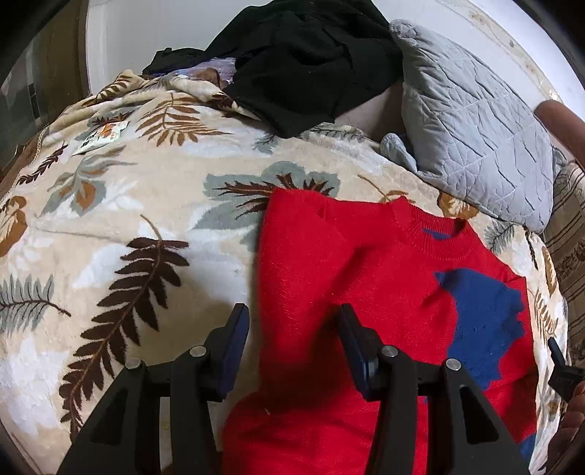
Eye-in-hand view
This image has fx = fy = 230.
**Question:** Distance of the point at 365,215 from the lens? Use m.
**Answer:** 0.22 m.

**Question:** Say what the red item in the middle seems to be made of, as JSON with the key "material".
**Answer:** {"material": "fabric"}

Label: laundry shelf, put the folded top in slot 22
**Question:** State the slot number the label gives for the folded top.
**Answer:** The folded top goes in slot 22.

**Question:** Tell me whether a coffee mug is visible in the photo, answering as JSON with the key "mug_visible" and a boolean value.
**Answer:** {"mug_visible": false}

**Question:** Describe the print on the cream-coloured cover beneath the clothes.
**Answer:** Brown and grey fern-like leaves

